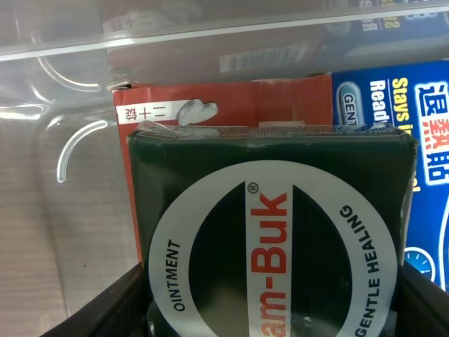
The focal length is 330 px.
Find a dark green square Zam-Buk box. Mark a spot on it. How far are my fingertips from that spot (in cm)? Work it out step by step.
Where the fingertips would meet: pixel (259, 272), depth ~ 9.5 cm
Dark green square Zam-Buk box: pixel (272, 205), depth ~ 6.8 cm
Forward = object depth - fingertip depth = 6.8 - 9.5 = -2.7 cm
Right of the fingertips ~ 0.3 cm
Down from the fingertips ~ -2.4 cm
Straight-line distance = sqrt(forward**2 + right**2 + down**2) = sqrt((-2.7)**2 + 0.3**2 + (-2.4)**2) = 3.6 cm
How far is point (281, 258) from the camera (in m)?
0.070
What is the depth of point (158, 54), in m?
0.134
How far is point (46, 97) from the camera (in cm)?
13.0
